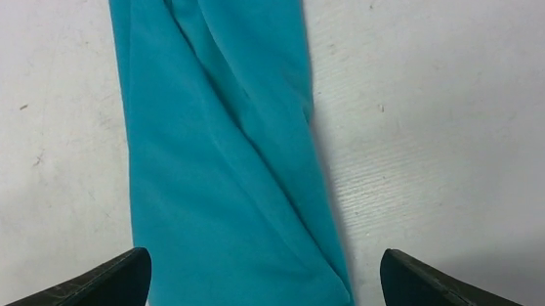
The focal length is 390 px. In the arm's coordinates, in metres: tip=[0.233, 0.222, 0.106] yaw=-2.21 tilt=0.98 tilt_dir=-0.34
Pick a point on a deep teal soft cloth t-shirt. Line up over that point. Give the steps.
Deep teal soft cloth t-shirt: pixel (251, 297)
Going straight down, the gripper lands at: (321, 241)
Error right in the picture ~ -0.047 m
Error up in the picture ~ -0.037 m
Picture right, in the arm's axes = (cos(yaw), sin(yaw)) = (cos(-2.21), sin(-2.21)) = (-0.597, -0.803)
Picture up, in the arm's axes = (-sin(yaw), cos(yaw)) = (0.803, -0.597)
Move = error right * picture right + error up * picture up = -0.047 * (-0.597, -0.803) + (-0.037) * (0.803, -0.597) = (-0.002, 0.060) m
New position = tip + move = (0.233, 0.222) + (-0.002, 0.060) = (0.231, 0.282) m
Length of the move = sqrt((-0.002)**2 + 0.060**2) = 0.060 m
Lined up before the move (within 0.02 m)? 0.060 >= 0.02, so no
